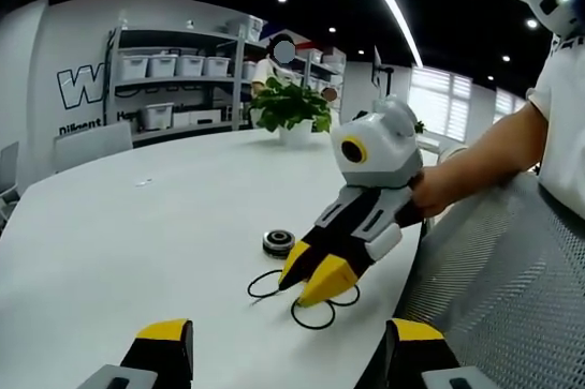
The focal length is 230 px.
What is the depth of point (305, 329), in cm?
19.6
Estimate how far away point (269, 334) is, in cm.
18.7
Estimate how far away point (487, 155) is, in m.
0.207
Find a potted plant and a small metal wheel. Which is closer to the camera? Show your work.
Potted plant: at (288, 108), depth ≈ 85.4 cm
Small metal wheel: at (279, 241), depth ≈ 28.5 cm
Compare the depths: 28.5 < 85.4
Closer: small metal wheel
